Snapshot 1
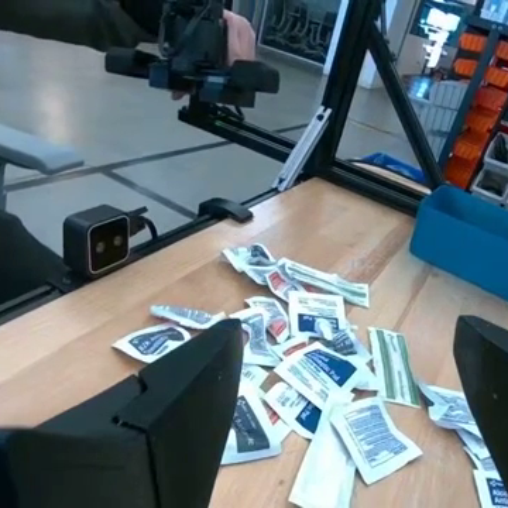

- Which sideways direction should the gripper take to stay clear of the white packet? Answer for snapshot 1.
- Left.
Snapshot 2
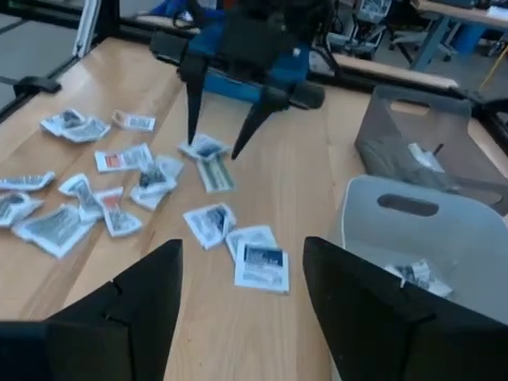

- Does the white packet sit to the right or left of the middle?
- Left.
